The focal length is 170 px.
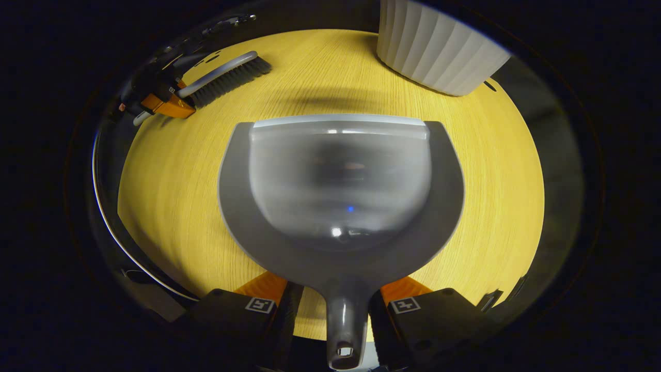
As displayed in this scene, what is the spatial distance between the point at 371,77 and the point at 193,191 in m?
0.310

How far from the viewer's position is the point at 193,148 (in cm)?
18.1

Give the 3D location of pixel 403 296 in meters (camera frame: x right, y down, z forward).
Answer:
(0.041, 0.069, 0.070)

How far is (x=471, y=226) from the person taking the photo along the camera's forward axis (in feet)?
0.471

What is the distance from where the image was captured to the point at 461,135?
0.531 ft

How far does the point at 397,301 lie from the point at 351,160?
5.07 inches

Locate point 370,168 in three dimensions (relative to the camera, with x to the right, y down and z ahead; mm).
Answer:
(35, -23, 146)

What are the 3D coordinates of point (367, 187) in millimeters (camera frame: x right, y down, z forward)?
(32, -2, 143)

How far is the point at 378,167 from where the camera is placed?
0.146m

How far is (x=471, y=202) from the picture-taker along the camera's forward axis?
5.83 inches

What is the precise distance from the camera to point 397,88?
0.174 metres

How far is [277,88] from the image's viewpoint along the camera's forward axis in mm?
184

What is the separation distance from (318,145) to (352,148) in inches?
1.23

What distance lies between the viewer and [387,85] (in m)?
0.174

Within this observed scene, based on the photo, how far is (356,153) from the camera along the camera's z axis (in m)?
0.147
